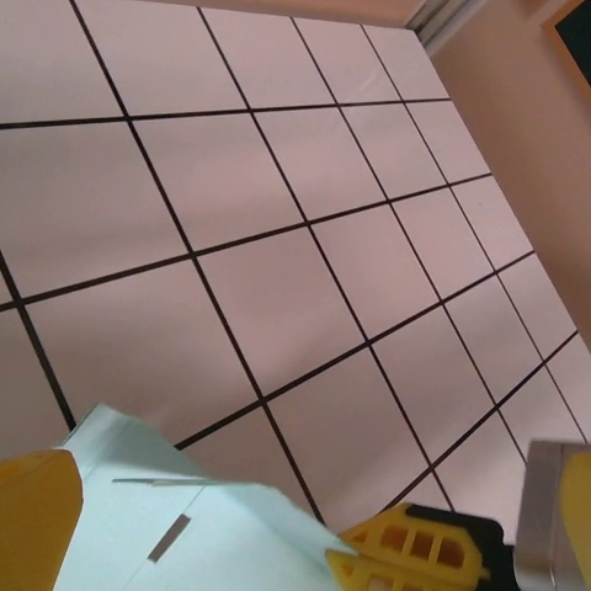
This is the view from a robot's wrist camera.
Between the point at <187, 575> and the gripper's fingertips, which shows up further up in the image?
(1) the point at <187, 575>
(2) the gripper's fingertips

2

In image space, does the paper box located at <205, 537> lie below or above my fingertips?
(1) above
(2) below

2

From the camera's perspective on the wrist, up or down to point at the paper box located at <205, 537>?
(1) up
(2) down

2

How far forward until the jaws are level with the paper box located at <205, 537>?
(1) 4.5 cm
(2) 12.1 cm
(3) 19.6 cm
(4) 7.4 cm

4

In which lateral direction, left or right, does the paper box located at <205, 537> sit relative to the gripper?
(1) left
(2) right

1

